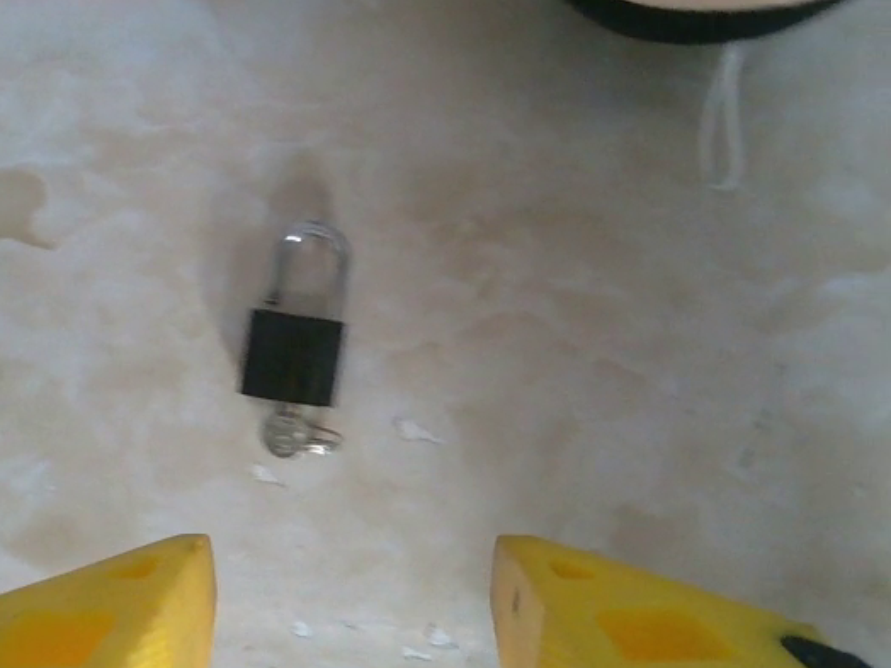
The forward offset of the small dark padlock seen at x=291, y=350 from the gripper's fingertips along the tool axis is one hundred twenty millimetres.
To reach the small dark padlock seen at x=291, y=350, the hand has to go left.
